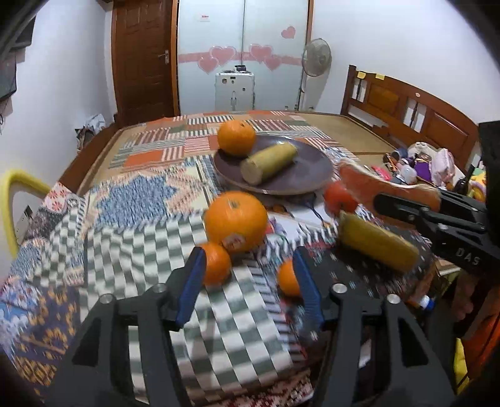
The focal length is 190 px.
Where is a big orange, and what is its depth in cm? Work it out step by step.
Location: (235, 219)
Endpoints: (209, 206), (263, 236)
Apparent size = √((263 - 209)² + (236 - 206)²) = 62 px
Real size ≈ 5.9 cm
Distance from the camera = focal length · real size / apparent size = 190 · 5.9 / 62 = 18.1 cm
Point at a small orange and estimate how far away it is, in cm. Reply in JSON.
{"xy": [287, 281], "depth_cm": 14.3}
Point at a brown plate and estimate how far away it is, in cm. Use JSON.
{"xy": [311, 170], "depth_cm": 30.3}
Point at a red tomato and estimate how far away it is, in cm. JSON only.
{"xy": [337, 197], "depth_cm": 22.0}
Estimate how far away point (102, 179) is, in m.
0.603
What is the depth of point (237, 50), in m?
1.581
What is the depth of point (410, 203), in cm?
11.3
